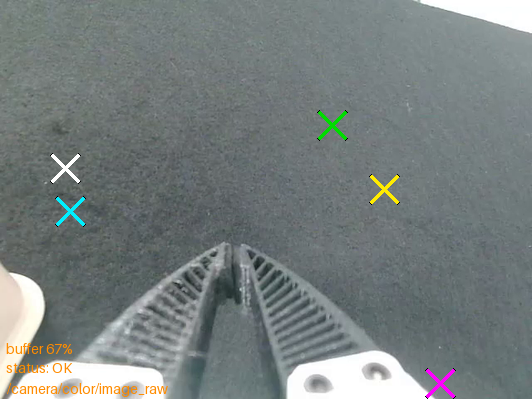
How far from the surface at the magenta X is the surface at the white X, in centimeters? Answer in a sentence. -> In the real scene, the surface at the white X and the surface at the magenta X are separated by 22.8 cm, point to point.
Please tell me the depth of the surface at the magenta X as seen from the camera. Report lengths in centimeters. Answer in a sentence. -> The distance from the camera to the surface at the magenta X comes out to 18.8 cm.
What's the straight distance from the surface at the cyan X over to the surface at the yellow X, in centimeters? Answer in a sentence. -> The surface at the cyan X and the surface at the yellow X are 18.8 cm apart.
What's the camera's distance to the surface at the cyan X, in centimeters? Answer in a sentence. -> The depth of the surface at the cyan X is 20.1 cm.
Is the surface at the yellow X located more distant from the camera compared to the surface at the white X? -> yes
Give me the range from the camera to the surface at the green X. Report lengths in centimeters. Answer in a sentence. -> From where the picture was taken, the surface at the green X is about 26.9 cm away.
